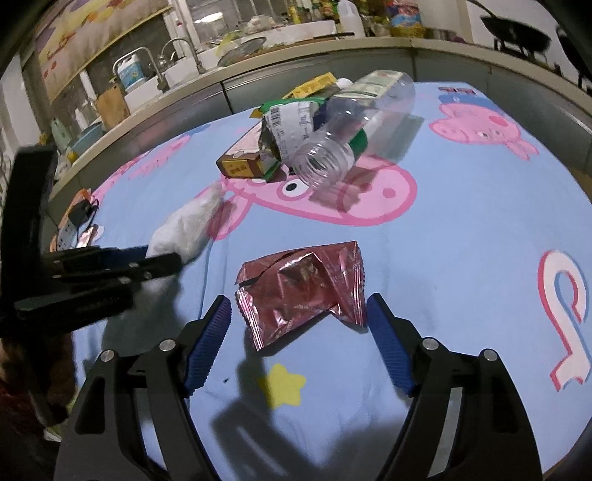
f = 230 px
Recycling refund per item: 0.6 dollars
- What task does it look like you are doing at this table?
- Picking up and clearing wrappers and other rubbish from the table.
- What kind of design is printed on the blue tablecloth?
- Pink cartoon pigs
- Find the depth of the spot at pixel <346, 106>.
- 6.6 inches.
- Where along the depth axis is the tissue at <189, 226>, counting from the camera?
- 6.8 inches.
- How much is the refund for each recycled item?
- 0.6 dollars
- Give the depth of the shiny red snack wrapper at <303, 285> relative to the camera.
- 5.0 inches.
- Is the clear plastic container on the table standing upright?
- No, it's on its side.
